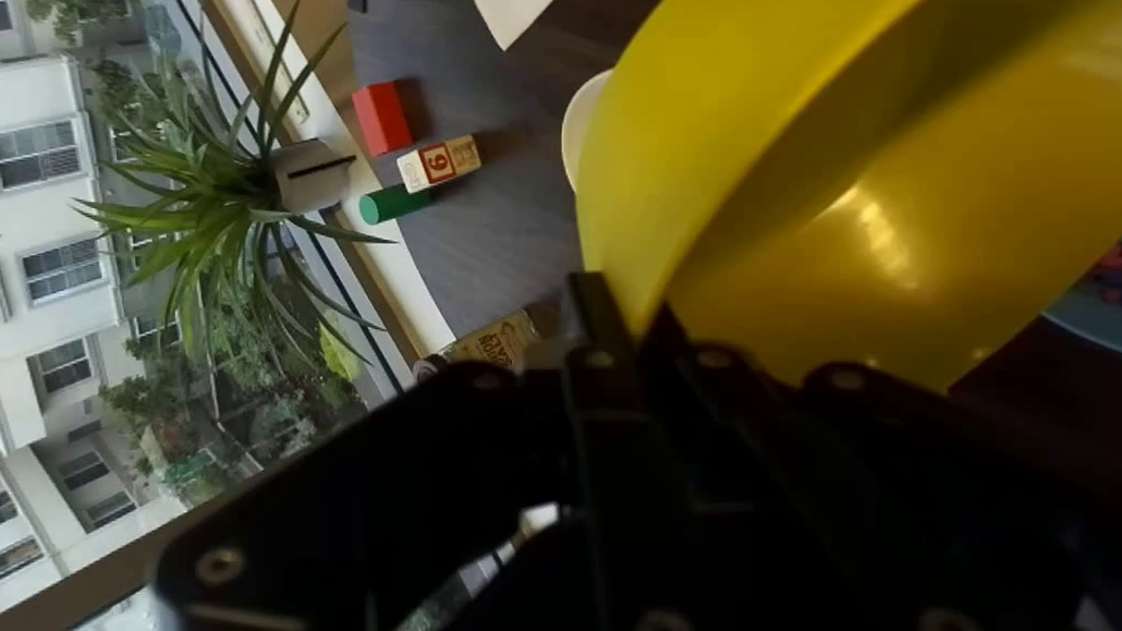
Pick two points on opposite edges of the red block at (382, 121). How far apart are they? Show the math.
Physical size ≈ 6.1 cm
Opposite edges: (372, 84), (391, 151)
Size in pixels = √((391 − 372)² + (151 − 84)²) = 70 px
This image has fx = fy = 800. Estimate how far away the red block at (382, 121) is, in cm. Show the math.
Depth = focal length × physical size / size in pixels = 800 × 6.1 / 70 = 69.7 cm
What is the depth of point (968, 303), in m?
0.219
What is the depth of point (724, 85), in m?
0.127
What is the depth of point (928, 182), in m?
0.224
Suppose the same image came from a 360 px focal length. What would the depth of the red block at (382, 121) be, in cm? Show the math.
Depth = focal length × physical size / size in pixels = 360 × 6.1 / 70 = 31.4 cm
